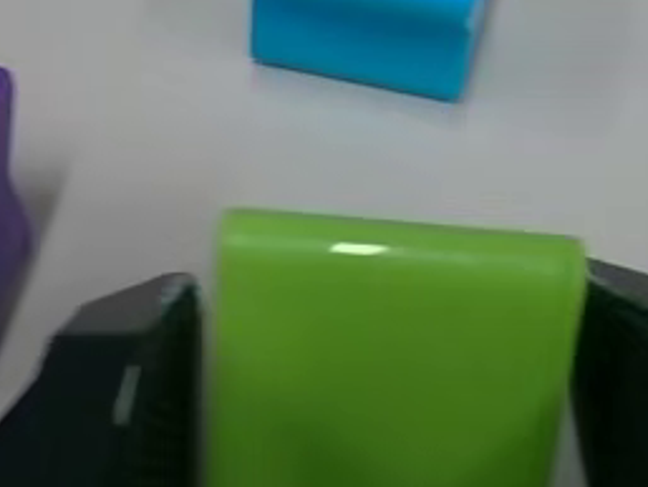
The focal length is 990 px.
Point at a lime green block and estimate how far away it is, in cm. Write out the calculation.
Pixel: (397, 397)
Opposite edges: (208, 385), (562, 419)
Size in the image = sqrt((562 - 208)^2 + (419 - 385)^2) = 356 px
Real size: about 2.9 cm
Distance = focal length * real size / size in the image = 990 * 2.9 / 356 = 8.1 cm
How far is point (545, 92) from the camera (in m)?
0.127
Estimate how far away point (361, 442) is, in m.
0.082
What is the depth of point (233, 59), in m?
0.132
